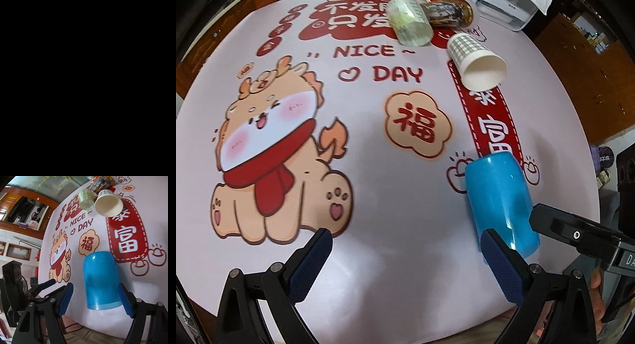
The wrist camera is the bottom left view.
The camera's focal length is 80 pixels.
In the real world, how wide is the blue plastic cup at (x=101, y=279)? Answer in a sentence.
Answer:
That'd be about 2.5 inches.
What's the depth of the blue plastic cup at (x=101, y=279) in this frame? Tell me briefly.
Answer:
Approximately 4.9 inches.
